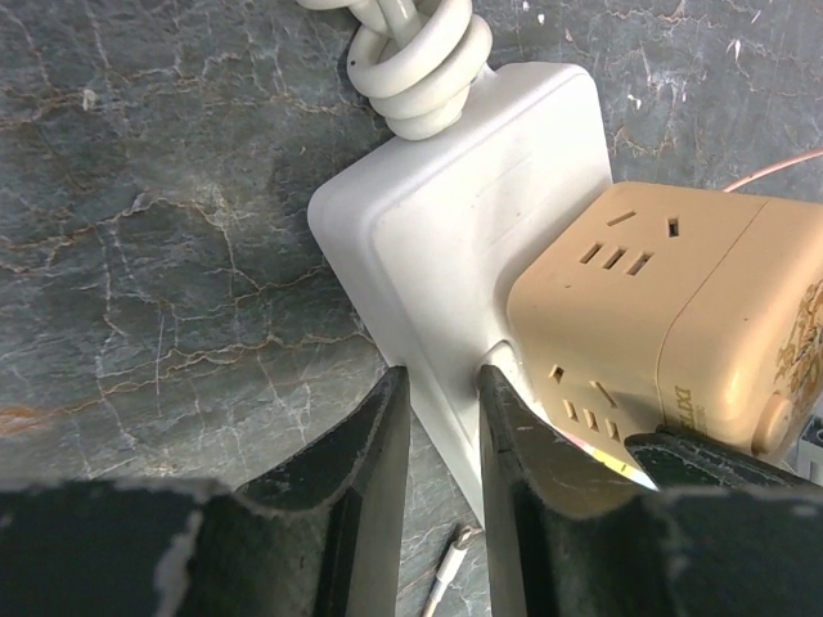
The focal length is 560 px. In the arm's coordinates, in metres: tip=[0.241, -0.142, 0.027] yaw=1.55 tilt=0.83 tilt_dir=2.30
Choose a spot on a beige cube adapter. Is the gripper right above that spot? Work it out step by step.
Beige cube adapter: pixel (677, 301)
Spot straight below the gripper: (441, 379)
Error right in the picture ~ 0.023 m
Error up in the picture ~ 0.030 m
Picture right, in the arm's axes = (cos(yaw), sin(yaw)) = (cos(1.55), sin(1.55)) = (0.021, 1.000)
Picture up, in the arm's axes = (-sin(yaw), cos(yaw)) = (-1.000, 0.021)
Move = error right * picture right + error up * picture up = 0.023 * (0.021, 1.000) + 0.030 * (-1.000, 0.021) = (-0.030, 0.024) m
Goal = tip + move = (0.241, -0.142) + (-0.030, 0.024) = (0.211, -0.118) m
Length of the move = sqrt((-0.030)**2 + 0.024**2) = 0.038 m
Lined up (within 0.02 m)? 0.038 >= 0.02, so no
